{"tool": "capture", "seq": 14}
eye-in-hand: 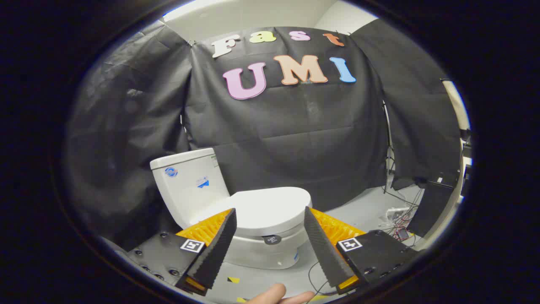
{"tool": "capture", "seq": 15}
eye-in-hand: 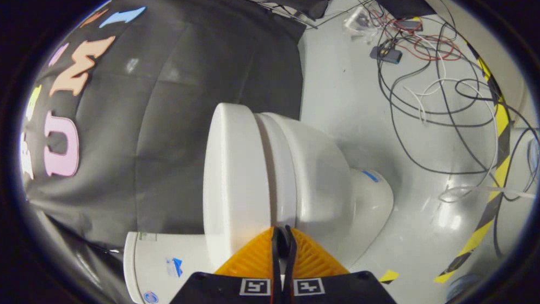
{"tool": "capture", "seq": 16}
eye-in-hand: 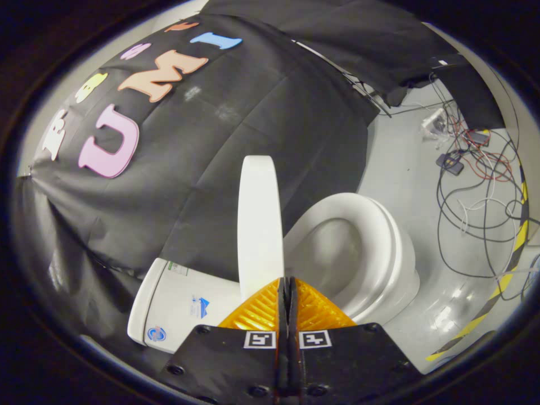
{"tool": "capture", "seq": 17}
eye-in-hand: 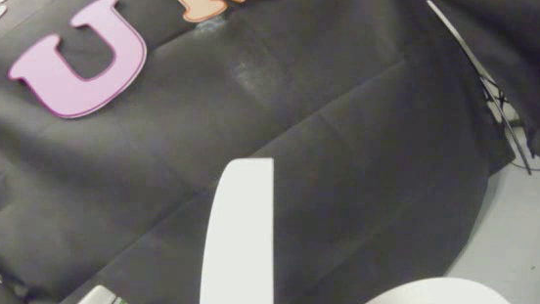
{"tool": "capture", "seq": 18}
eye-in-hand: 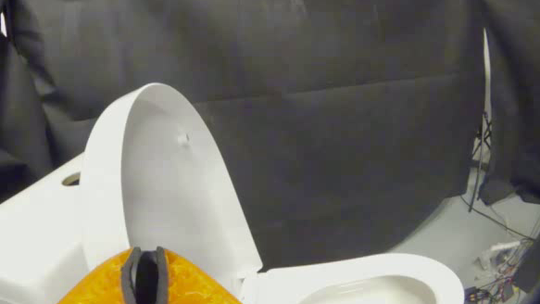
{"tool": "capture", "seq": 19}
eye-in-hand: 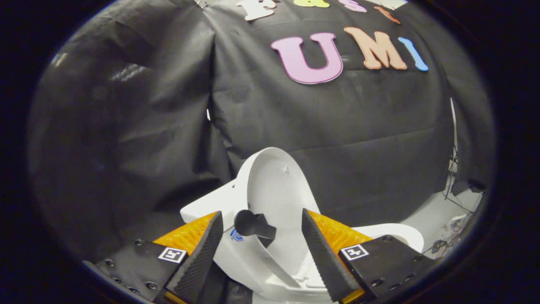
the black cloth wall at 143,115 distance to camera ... 13 inches
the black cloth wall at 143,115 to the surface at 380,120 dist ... 34 inches
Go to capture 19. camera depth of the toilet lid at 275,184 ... 16 inches
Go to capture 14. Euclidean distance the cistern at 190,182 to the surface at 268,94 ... 28 inches
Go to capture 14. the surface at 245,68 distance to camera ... 29 inches
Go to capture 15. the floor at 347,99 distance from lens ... 23 inches
